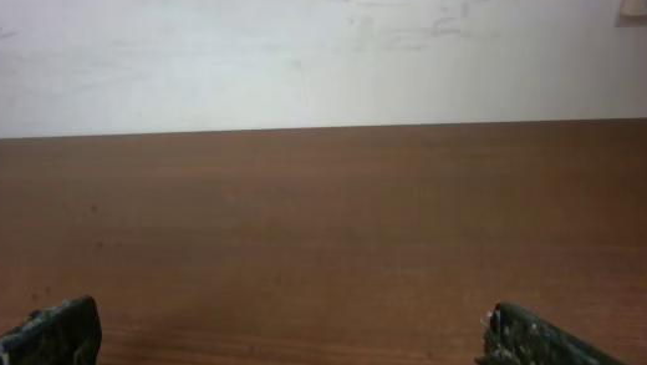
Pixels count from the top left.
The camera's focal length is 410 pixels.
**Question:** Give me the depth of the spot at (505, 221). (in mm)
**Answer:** 405mm

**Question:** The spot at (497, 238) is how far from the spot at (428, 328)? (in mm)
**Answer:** 128mm

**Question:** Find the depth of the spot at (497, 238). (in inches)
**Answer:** 15.0in

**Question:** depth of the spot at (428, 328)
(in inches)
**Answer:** 11.8in

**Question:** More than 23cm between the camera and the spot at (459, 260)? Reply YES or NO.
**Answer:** YES

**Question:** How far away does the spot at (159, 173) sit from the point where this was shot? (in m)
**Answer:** 0.523m

